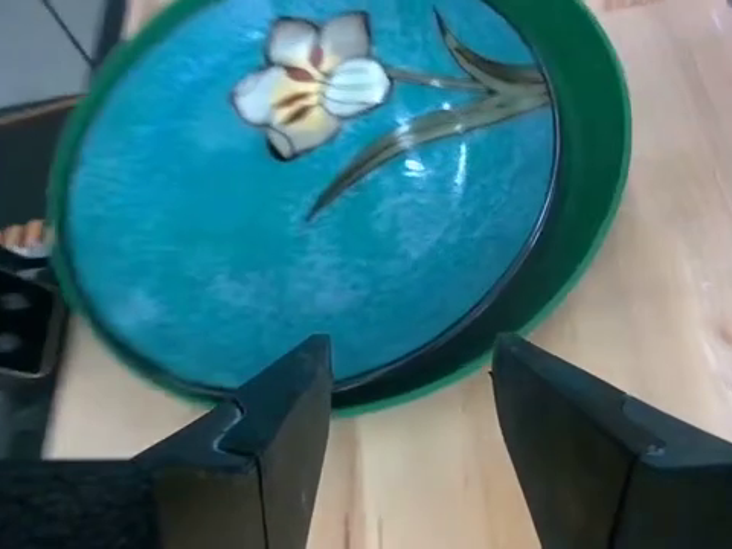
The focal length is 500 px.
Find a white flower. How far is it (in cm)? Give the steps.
Location: (321, 83)
Edge pixels: (246, 119), (367, 35)
Size in pixels = √((367 - 246)² + (119 - 35)²) = 147 px
Physical size ≈ 7.2 cm
Distance from the camera = focal length × physical size / size in pixels = 500 × 7.2 / 147 = 24.5 cm
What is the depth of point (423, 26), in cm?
23.2
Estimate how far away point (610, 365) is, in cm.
18.9
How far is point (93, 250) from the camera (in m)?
0.208
